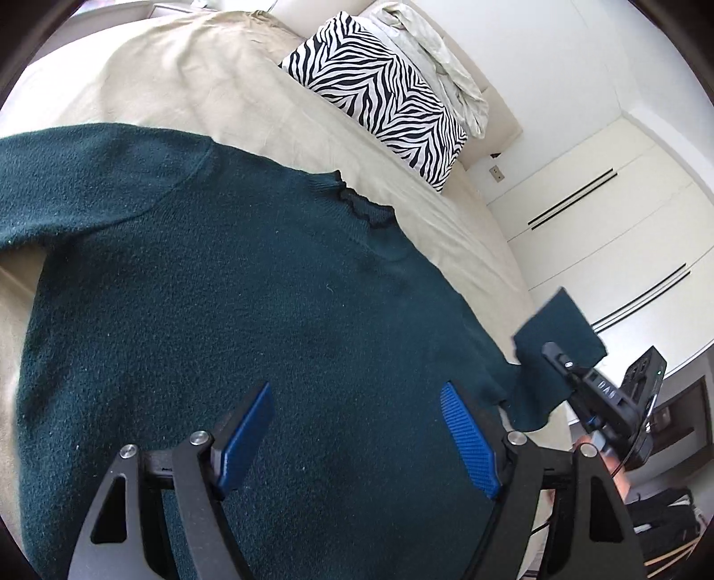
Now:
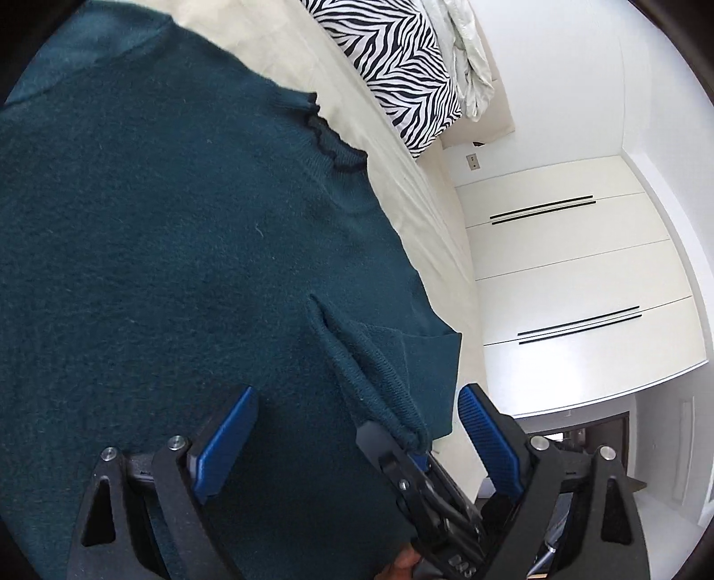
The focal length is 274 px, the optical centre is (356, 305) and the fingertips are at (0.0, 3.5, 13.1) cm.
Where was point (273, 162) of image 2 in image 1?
[325, 236]
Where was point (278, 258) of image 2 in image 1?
[347, 305]
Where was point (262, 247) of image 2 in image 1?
[334, 299]
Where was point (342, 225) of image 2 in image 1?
[388, 272]
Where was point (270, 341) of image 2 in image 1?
[352, 361]
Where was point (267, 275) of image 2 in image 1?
[341, 317]
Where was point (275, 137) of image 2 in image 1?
[321, 216]
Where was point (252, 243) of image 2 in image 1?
[326, 297]
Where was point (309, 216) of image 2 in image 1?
[362, 270]
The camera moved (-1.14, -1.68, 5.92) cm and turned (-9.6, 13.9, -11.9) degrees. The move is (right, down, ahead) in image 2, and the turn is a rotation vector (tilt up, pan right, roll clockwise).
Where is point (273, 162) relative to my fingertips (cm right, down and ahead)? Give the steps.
Same point in image 1: (325, 236)
Lens distortion: too large to triangulate
Depth by eye ≈ 15.4 cm
Right of the camera ≈ -5.4 cm
Down from the camera ≈ -9.3 cm
Offset = (right, down, depth) − fingertips = (-5.4, -9.3, 15.4) − (0.0, 3.5, 13.1) = (-5.4, -12.8, 2.3) cm
Would closing now pinch that exact spot? no
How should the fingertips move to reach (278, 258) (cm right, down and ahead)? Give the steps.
Same point in image 1: (347, 305)
Lens distortion: too large to triangulate
Depth by eye ≈ 14.9 cm
Right of the camera ≈ -4.4 cm
Down from the camera ≈ -2.6 cm
Offset = (right, down, depth) − fingertips = (-4.4, -2.6, 14.9) − (0.0, 3.5, 13.1) = (-4.4, -6.1, 1.8) cm
Would closing now pinch that exact spot? no
